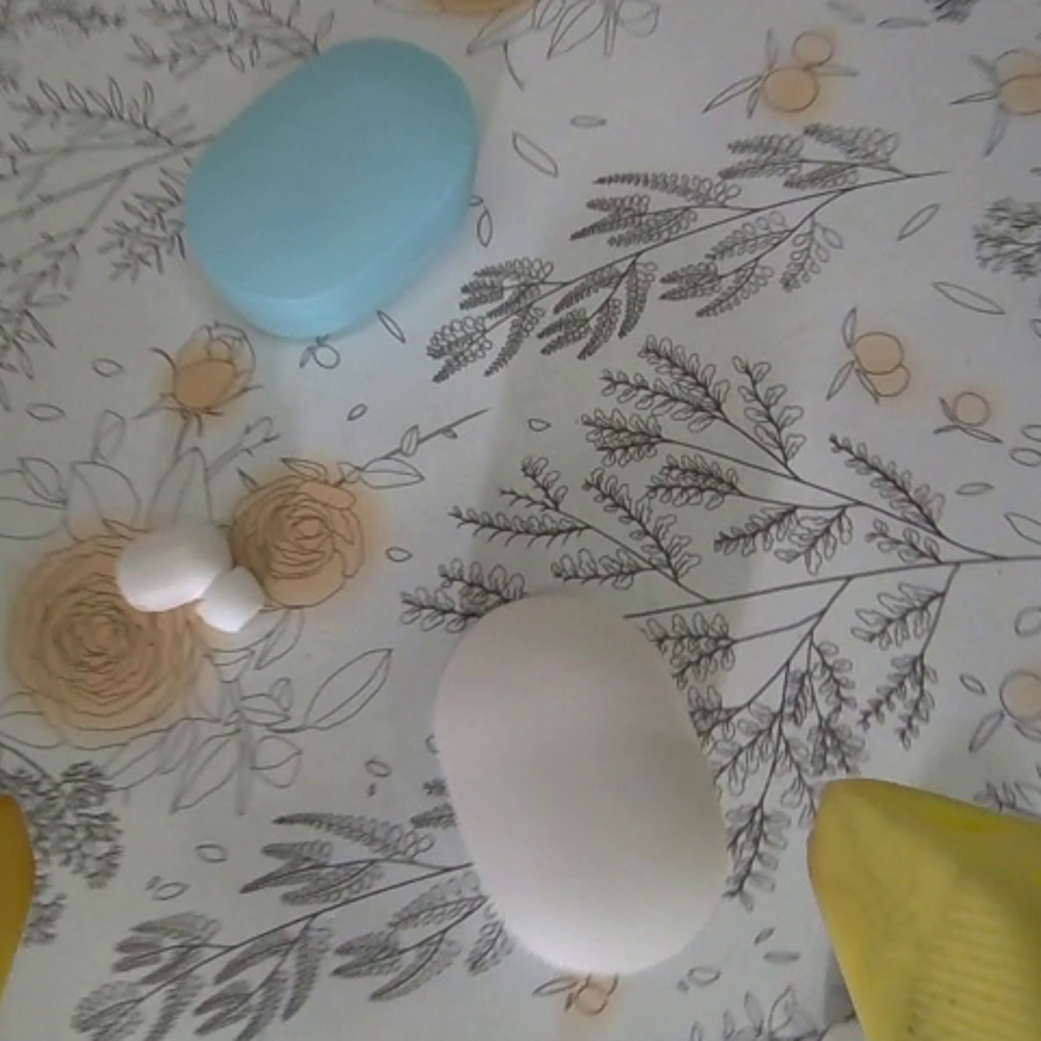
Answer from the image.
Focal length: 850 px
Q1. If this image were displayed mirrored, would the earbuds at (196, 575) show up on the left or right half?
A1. right

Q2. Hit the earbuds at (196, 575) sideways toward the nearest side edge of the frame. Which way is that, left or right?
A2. left

